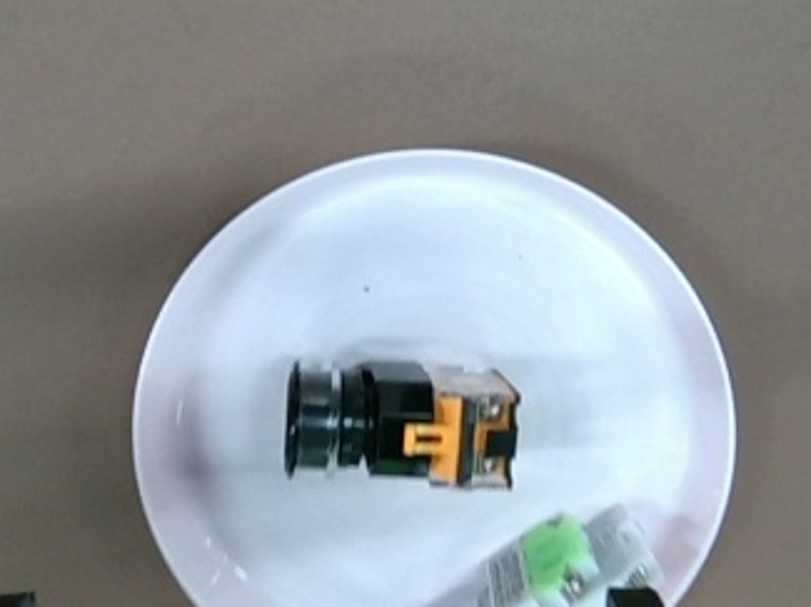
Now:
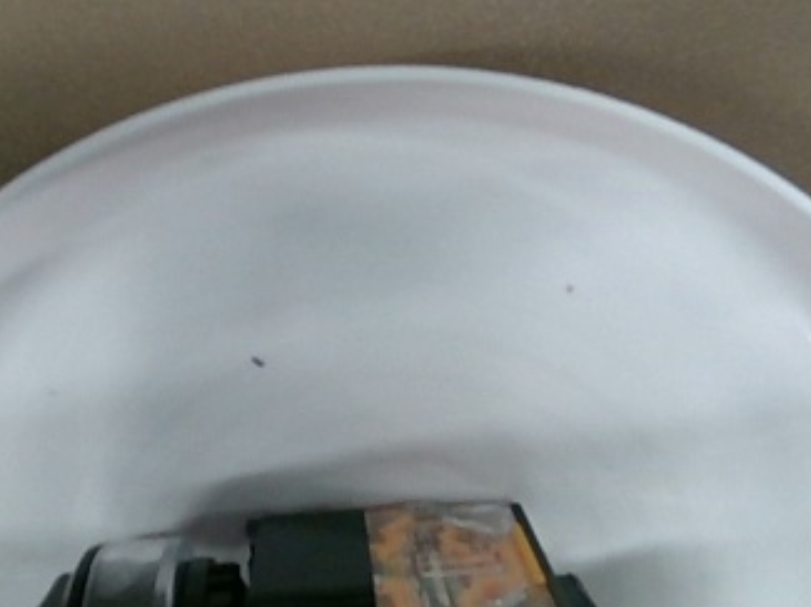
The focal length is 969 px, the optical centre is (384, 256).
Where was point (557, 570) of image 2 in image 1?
[513, 403]
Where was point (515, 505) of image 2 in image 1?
[492, 367]
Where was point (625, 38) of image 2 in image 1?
[548, 139]
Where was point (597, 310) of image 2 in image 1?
[534, 268]
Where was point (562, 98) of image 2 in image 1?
[515, 166]
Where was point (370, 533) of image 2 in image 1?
[426, 367]
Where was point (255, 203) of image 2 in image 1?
[373, 210]
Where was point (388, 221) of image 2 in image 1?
[435, 221]
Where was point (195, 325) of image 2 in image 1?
[339, 269]
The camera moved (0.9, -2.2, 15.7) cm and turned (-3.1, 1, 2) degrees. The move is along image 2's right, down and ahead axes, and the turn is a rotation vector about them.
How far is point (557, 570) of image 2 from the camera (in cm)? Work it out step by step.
In image 1: (513, 403)
Lens distortion: small
Without the rotation = (513, 403) rotated by (3.1, -1, -2) degrees = (499, 345)
Parallax in y = 345 - 570 = -225 px
Pixels from centre = 345 - 256 = 89 px
Depth = (focal length · move down - pixels from centre · move ahead) / parallax = (969 · (-2.2) - 89 · 15.7) / (-225) = (-2131.8 - 1397.3) / (-225) = -3529.1 / (-225) = 15.7 cm
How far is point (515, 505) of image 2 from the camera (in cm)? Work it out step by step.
In image 1: (492, 367)
Lens distortion: small
Without the rotation = (492, 367) rotated by (3.1, -1, -2) degrees = (477, 311)
Parallax in y = 311 - 505 = -194 px
Pixels from centre = 311 - 256 = 55 px
Depth = (focal length · move down - pixels from centre · move ahead) / parallax = (969 · (-2.2) - 55 · 15.7) / (-194) = (-2131.8 - 863.5) / (-194) = -2995.3 / (-194) = 15.4 cm
